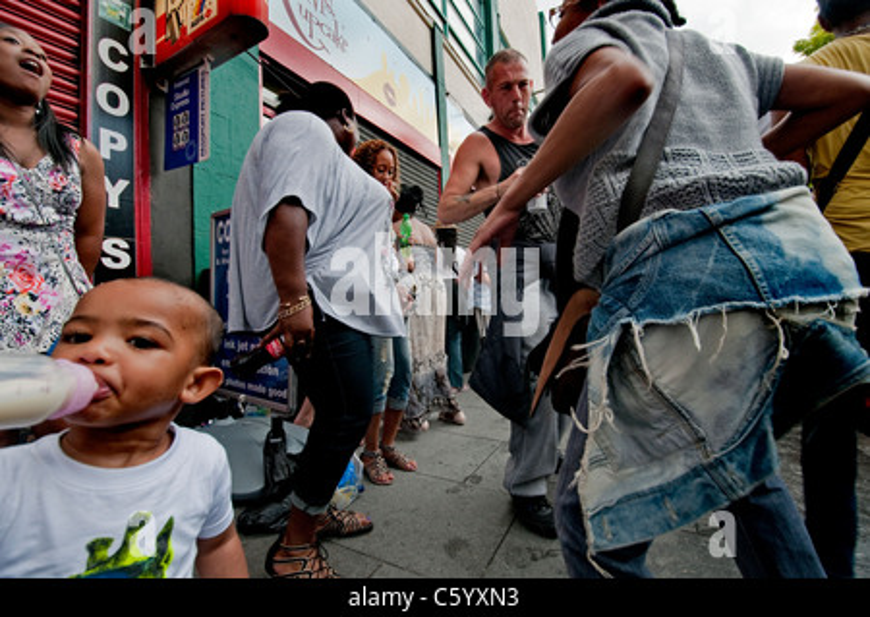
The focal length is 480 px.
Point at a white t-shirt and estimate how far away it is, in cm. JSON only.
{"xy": [329, 229], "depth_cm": 140.4}
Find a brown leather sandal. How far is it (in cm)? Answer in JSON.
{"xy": [304, 563], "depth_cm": 139.7}
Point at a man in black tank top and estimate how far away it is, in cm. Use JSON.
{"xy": [513, 283], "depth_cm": 188.2}
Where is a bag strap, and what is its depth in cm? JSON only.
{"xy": [627, 204], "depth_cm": 93.2}
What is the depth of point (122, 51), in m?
2.50
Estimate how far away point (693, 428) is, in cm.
87.3
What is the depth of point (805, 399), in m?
0.92
